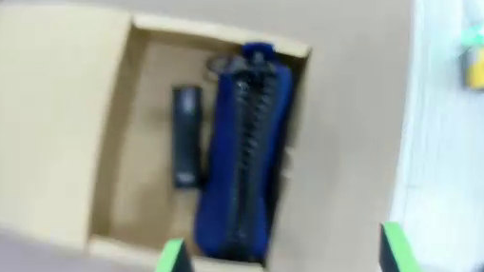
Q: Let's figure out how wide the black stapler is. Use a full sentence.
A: The real-world width of the black stapler is close to 1.2 in.
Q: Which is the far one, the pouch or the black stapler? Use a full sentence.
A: Measured from the camera, the farther of the pouch and the black stapler is the black stapler.
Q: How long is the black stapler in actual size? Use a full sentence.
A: Measured end to end, the black stapler is approximately 4.2 in.
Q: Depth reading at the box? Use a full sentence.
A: The camera sees the box at a depth of 11.0 in.
